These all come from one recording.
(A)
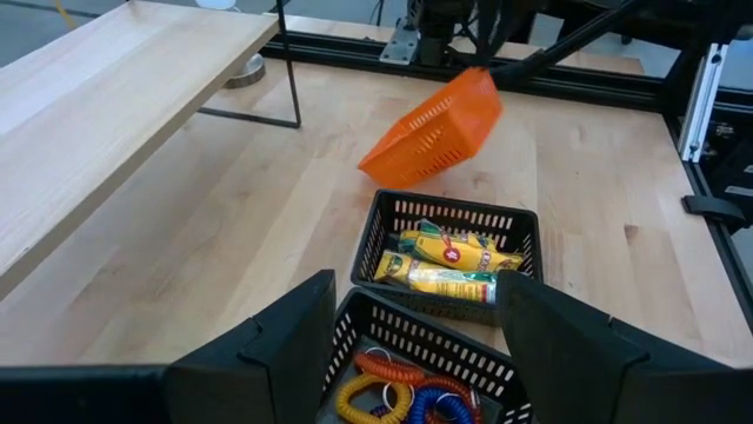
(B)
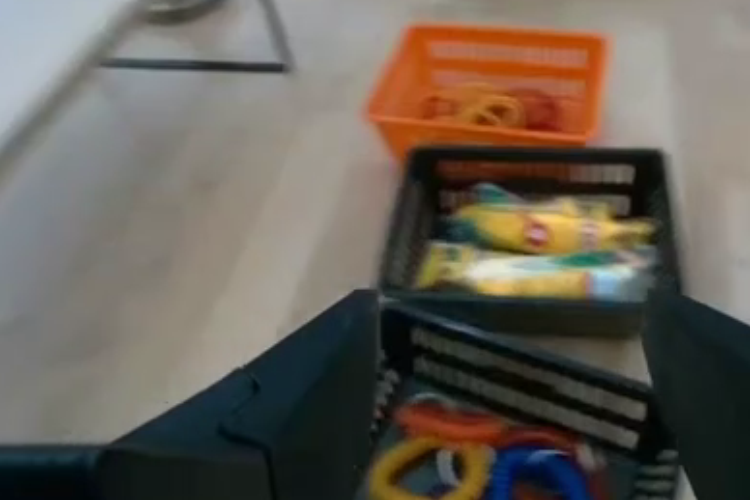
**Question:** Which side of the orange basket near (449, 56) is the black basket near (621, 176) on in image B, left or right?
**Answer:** Right

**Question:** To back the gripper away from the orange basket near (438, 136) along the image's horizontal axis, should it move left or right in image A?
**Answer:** Left

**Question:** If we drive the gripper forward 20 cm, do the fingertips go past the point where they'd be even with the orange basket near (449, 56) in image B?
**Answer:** No

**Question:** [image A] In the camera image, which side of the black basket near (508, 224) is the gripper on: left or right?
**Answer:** Left

